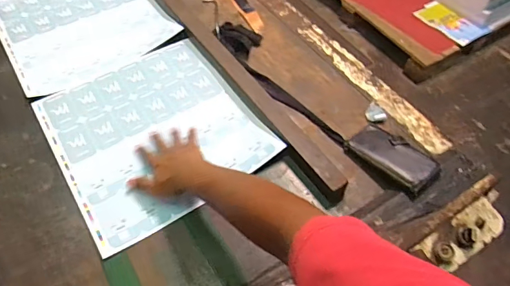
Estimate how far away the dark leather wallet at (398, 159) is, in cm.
73.2
